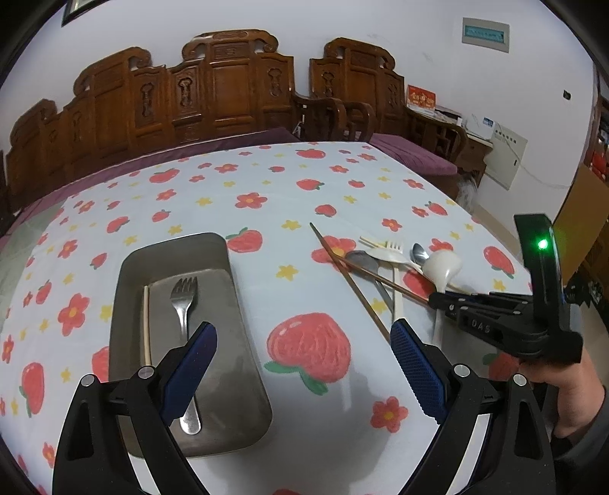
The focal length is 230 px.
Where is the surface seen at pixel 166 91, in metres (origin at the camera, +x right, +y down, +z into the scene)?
(-0.713, -0.866, 0.819)

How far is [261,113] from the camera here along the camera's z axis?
1.066m

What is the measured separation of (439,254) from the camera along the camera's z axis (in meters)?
0.250

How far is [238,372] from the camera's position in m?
0.185

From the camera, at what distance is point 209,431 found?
14.1cm

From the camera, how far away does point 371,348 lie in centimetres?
21.0

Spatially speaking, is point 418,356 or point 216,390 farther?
point 216,390

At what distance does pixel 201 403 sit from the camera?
158 mm

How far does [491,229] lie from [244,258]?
1.859 meters

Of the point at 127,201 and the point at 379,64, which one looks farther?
the point at 379,64

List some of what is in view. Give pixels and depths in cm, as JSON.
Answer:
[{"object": "metal fork", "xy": [185, 305], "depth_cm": 21.3}, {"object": "metal tray", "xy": [126, 305], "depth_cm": 18.0}, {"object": "pale chopstick", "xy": [145, 324], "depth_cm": 20.1}]

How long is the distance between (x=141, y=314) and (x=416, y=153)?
4.097ft

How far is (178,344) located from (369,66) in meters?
1.660

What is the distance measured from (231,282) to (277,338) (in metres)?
0.085

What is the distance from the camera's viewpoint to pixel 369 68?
107.7 cm

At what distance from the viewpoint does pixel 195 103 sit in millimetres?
915

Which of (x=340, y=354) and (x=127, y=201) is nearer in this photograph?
(x=340, y=354)

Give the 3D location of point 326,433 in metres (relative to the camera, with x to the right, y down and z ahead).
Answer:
(0.018, 0.141, 0.150)
